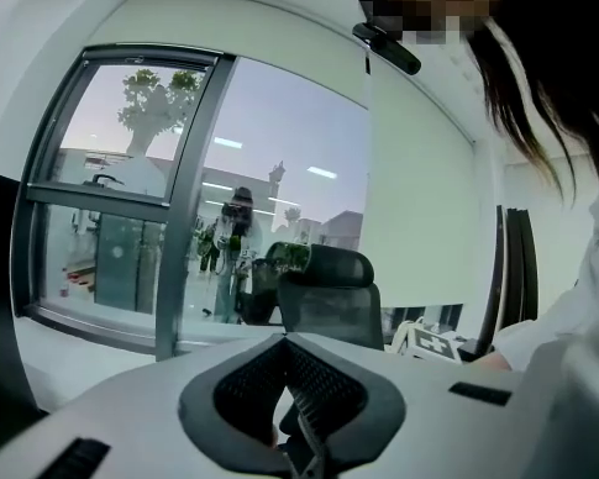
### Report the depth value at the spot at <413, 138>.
around 1182 millimetres

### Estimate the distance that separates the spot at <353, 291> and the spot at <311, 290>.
around 212 millimetres

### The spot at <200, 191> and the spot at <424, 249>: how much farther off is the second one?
around 436 millimetres

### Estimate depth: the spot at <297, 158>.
around 894 millimetres

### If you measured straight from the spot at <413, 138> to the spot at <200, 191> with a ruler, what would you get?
around 1456 millimetres

